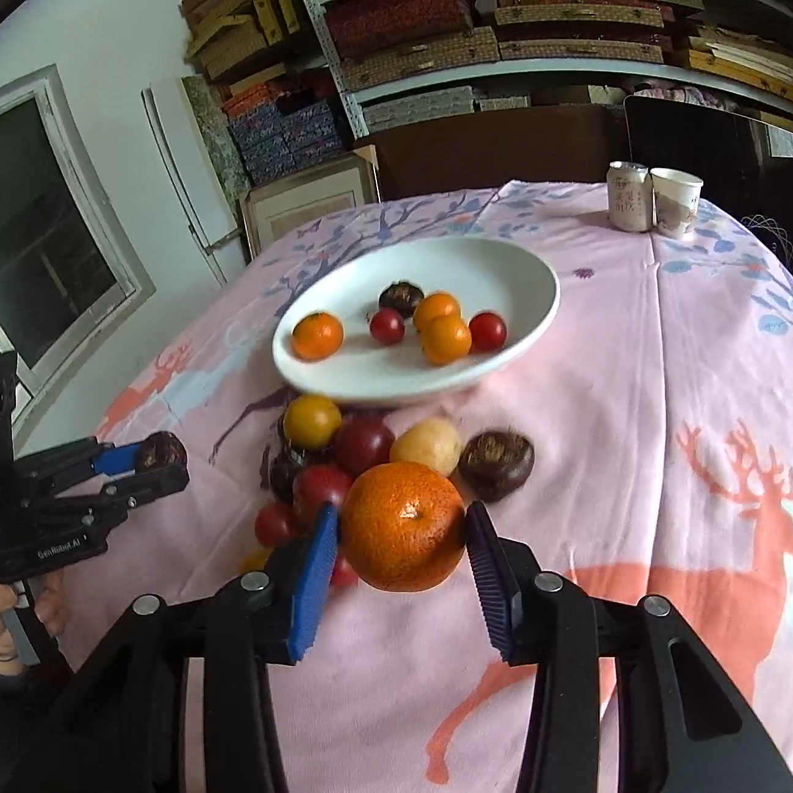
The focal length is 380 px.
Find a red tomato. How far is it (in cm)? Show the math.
Pixel: (385, 323)
Edge pixels: (387, 308), (387, 345)
Size in the image = 345 - 308 = 37 px
Real size: about 3.1 cm
Depth = focal length * real size / size in the image = 380 * 3.1 / 37 = 31.8 cm
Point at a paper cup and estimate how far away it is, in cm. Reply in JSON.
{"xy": [676, 188], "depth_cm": 30.0}
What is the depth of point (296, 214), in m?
1.295
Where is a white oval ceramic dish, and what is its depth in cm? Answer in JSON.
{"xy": [497, 276], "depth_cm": 34.5}
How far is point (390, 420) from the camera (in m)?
0.265
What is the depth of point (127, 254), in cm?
103.1
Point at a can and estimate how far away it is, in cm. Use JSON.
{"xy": [629, 183], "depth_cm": 34.0}
